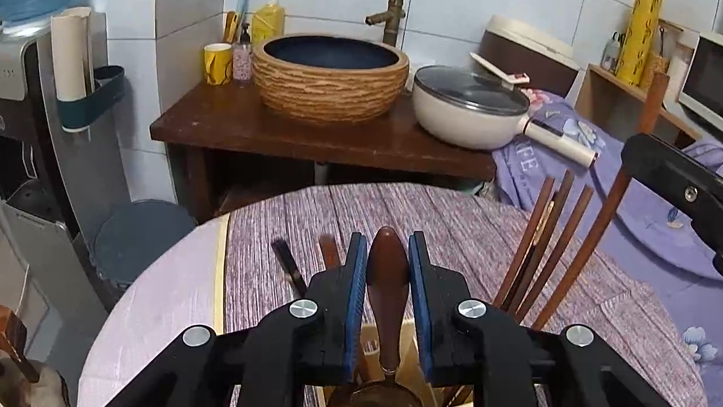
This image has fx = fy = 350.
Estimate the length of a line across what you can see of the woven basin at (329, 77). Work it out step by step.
Real span ≈ 34.9 cm
Opposite edges: (252, 79), (406, 79)
Span in pixels = 406 - 252 = 154 px
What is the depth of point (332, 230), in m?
0.49
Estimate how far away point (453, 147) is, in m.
0.79
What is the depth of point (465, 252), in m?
0.49
